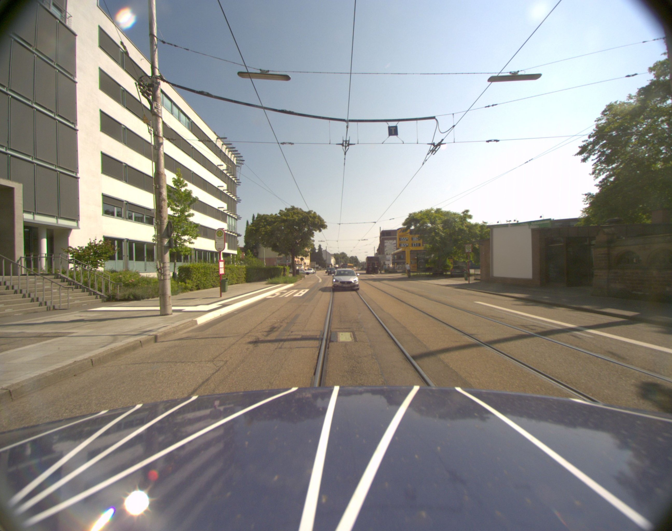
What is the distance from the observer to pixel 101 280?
12.2 meters

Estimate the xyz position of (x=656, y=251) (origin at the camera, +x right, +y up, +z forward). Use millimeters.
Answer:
(10764, 560, 7960)

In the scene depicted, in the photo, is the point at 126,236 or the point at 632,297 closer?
the point at 632,297

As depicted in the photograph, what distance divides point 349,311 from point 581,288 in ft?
41.5

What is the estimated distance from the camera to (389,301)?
11.0 m

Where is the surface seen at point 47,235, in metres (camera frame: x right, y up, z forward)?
(-17.47, 1.99, 14.21)

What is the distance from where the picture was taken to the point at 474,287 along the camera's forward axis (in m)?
16.3

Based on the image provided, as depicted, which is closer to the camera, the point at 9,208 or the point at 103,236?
the point at 9,208

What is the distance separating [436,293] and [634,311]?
282 inches

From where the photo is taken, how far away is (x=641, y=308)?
7685 mm

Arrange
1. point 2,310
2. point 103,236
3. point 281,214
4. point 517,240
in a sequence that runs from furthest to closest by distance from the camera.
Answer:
1. point 281,214
2. point 103,236
3. point 517,240
4. point 2,310

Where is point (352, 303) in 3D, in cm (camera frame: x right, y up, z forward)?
(70, -159, 1063)

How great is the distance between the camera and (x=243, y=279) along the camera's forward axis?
23311mm

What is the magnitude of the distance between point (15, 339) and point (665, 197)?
36.1 m

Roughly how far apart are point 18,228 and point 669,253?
1006 inches

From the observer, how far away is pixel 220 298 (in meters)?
12.1

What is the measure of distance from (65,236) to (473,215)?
1466 inches

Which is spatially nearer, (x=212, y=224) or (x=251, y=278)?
(x=251, y=278)

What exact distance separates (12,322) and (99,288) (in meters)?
4.08

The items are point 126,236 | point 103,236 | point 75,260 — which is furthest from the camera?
point 126,236

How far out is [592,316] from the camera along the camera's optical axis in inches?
297

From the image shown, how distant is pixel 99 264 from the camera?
13.2m

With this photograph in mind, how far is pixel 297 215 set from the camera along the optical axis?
92.8 ft
